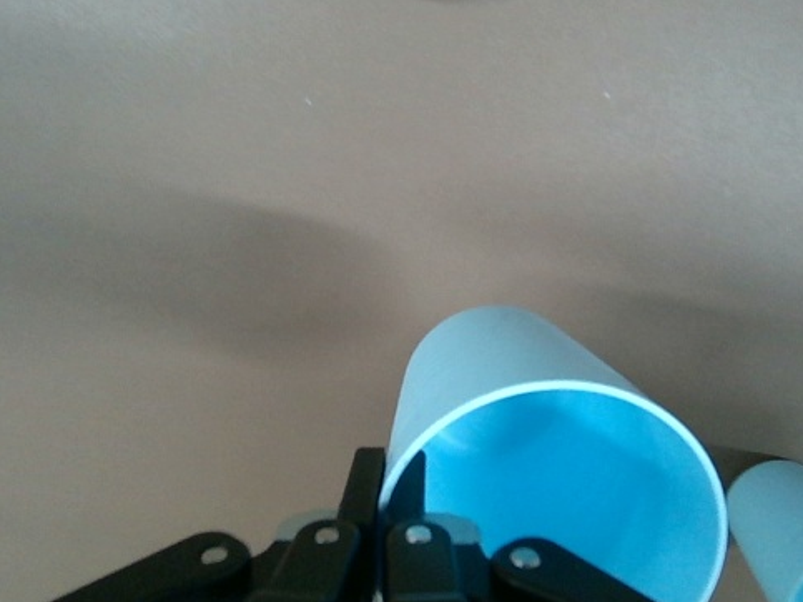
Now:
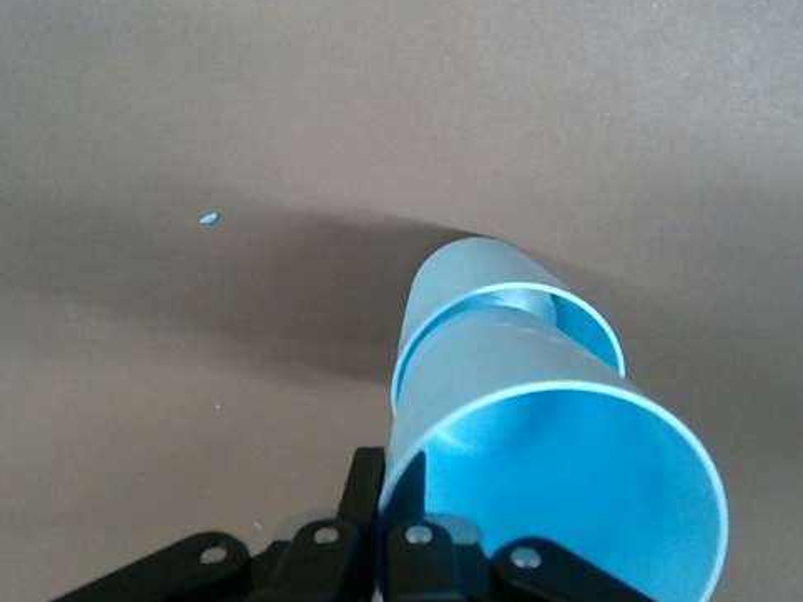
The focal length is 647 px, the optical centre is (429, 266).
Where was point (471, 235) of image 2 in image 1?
[767, 457]
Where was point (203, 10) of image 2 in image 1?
[595, 328]
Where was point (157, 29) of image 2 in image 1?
hidden
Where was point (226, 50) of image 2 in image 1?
[608, 351]
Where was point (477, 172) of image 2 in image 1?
[774, 415]
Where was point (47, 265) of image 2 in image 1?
hidden
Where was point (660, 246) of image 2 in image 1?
out of view
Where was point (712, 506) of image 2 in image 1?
moved
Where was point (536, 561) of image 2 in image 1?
on the gripper
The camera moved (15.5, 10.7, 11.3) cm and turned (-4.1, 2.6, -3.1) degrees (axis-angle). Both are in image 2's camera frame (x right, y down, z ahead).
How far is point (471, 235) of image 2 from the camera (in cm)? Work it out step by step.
In image 1: (767, 457)
Lens distortion: small
Without the rotation = (767, 457) rotated by (4.1, -2.6, 3.1) degrees = (715, 420)
Parallax in x = 715 − 471 = 244 px
Pixels from centre = 715 − 429 = 286 px
Depth = (focal length × move right − pixels from centre × move ahead) / parallax = (647 × 15.5 − 286 × 11.3) / 244 = (10028.5 − 3231.8) / 244 = 6796.7 / 244 = 27.9 cm
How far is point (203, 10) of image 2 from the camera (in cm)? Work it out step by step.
In image 1: (595, 328)
Lens distortion: small
Without the rotation = (595, 328) rotated by (4.1, -2.6, 3.1) degrees = (561, 289)
Parallax in x = 561 − 203 = 358 px
Pixels from centre = 561 − 429 = 132 px
Depth = (focal length × move right − pixels from centre × move ahead) / parallax = (647 × 15.5 − 132 × 11.3) / 358 = (10028.5 − 1491.6) / 358 = 8536.9 / 358 = 23.8 cm
